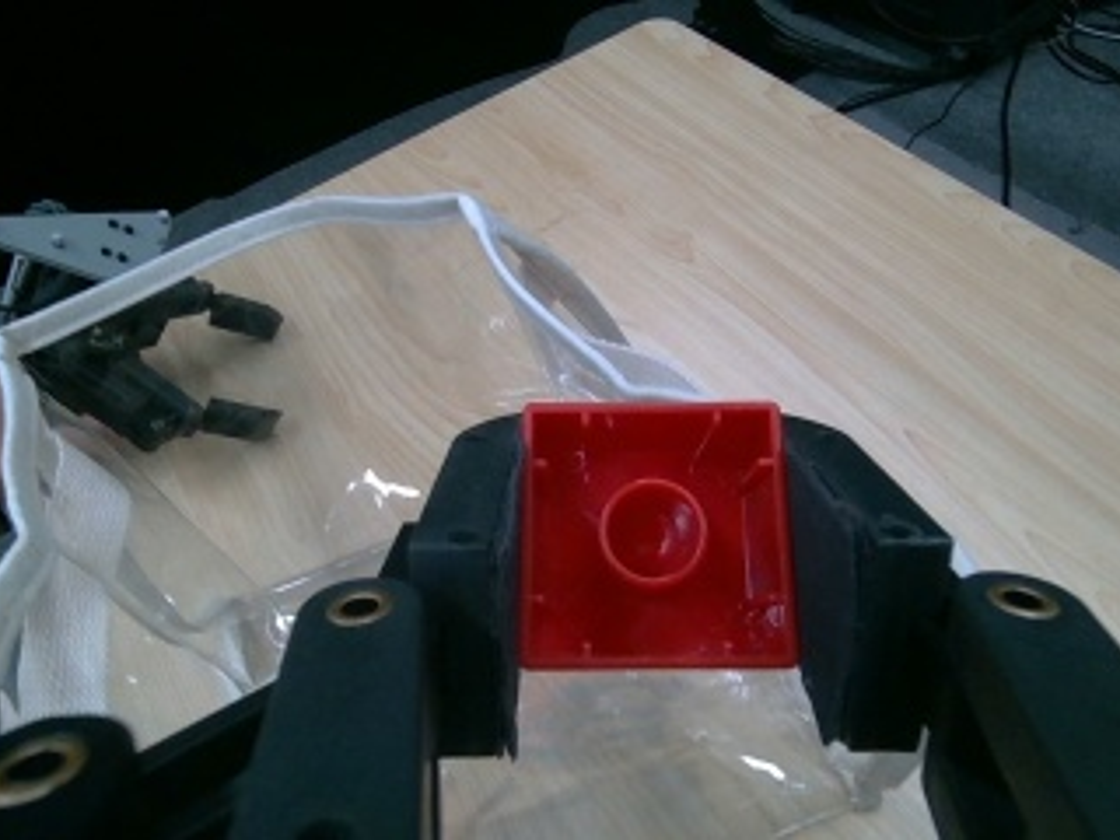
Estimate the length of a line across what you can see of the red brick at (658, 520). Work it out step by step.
Physical size ≈ 3.2 cm
Edge pixels: (658, 407), (658, 666)
Size in pixels = 666 − 407 = 259 px
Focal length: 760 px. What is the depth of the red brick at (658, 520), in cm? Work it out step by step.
Depth = focal length × physical size ÷ size in pixels = 760 × 3.2 ÷ 259 = 9.4 cm
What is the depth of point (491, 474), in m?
0.09
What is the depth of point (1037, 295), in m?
0.45
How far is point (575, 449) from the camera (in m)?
0.10
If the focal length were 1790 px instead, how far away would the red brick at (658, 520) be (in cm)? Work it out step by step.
Depth = focal length × physical size ÷ size in pixels = 1790 × 3.2 ÷ 259 = 22.1 cm
